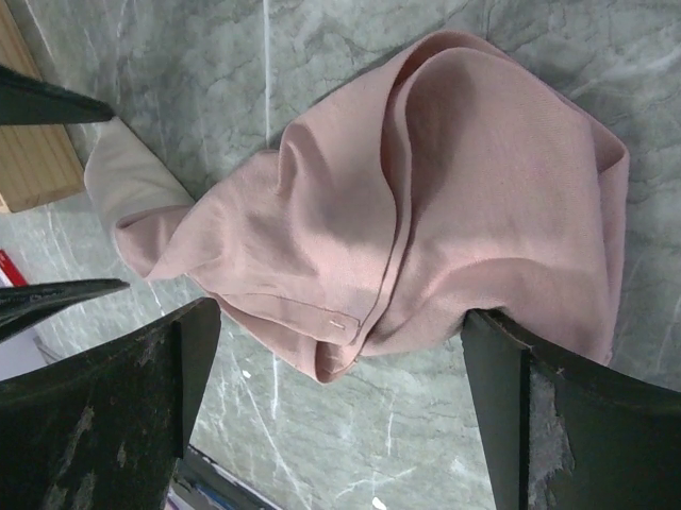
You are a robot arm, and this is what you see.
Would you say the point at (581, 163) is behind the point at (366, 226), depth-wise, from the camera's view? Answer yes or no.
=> no
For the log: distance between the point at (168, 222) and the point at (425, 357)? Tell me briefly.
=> Best guess: 128 mm.
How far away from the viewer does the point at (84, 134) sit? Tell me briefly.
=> Roughly 284 mm.
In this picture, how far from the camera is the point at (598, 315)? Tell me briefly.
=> Its depth is about 113 mm.
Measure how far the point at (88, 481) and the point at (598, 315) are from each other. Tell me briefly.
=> They're about 115 mm apart.
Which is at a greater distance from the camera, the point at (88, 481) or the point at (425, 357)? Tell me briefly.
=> The point at (425, 357) is further.
